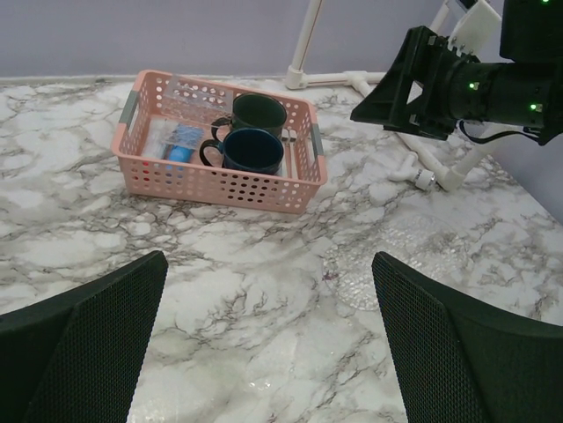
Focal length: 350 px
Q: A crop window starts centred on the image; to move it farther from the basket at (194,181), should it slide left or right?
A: right
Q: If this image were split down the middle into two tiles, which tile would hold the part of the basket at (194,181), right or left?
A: left
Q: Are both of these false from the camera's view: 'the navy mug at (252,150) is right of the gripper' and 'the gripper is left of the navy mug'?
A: yes
